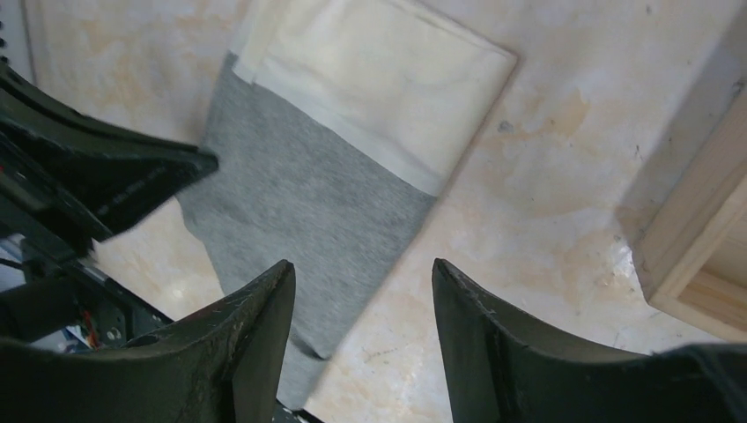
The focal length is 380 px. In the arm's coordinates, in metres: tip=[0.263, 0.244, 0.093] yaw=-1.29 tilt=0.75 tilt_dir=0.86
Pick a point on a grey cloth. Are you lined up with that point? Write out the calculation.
Grey cloth: pixel (302, 203)
Spot straight below the gripper: (428, 219)
Gap right in the picture ≈ -0.085 m
Gap up in the picture ≈ 0.001 m
Picture right, in the arm's axes = (cos(yaw), sin(yaw)) = (cos(-1.29), sin(-1.29)) = (0.277, -0.961)
Picture up, in the arm's axes = (-sin(yaw), cos(yaw)) = (0.961, 0.277)
Move = gap right · picture right + gap up · picture up = -0.085 · (0.277, -0.961) + 0.001 · (0.961, 0.277) = (-0.023, 0.082) m
Target = tip + move = (0.263, 0.244) + (-0.023, 0.082) = (0.240, 0.326) m
Length of the move = √((-0.023)² + 0.082²) = 0.085 m
Lined up (within 0.02 m)? 0.085 ≥ 0.02, so no
